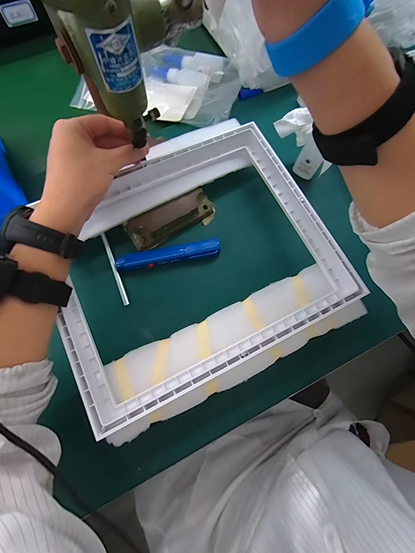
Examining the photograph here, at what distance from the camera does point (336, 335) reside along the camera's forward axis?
0.370 meters

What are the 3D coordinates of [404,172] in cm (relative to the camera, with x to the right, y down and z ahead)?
(14.0, -7.4, 18.2)

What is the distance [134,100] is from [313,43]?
0.163 m

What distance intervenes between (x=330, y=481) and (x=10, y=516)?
27.4 centimetres

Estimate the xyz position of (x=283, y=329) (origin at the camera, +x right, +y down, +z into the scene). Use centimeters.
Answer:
(8.7, 6.1, 29.5)

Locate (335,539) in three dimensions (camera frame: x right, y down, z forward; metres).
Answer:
(0.107, 0.221, 0.215)

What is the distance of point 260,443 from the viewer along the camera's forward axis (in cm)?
42.9

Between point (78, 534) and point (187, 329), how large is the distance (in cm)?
18.9

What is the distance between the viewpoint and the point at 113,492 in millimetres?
262

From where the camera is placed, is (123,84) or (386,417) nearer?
(123,84)

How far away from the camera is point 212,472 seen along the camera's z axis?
421 millimetres

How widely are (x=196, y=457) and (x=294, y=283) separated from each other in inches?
13.86

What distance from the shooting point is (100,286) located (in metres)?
0.344

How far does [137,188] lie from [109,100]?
11.8 centimetres

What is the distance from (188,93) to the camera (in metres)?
0.436

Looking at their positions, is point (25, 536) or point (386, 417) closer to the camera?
point (25, 536)

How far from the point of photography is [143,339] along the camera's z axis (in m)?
0.328

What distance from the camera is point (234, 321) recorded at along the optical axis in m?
0.305

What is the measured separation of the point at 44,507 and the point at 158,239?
11.23 inches

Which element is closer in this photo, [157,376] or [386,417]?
[157,376]

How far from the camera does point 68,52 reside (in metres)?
0.200

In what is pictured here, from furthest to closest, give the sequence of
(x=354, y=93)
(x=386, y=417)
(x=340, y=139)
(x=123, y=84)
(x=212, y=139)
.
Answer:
(x=386, y=417)
(x=212, y=139)
(x=123, y=84)
(x=340, y=139)
(x=354, y=93)

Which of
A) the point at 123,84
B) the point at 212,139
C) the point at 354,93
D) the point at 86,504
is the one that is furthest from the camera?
the point at 212,139
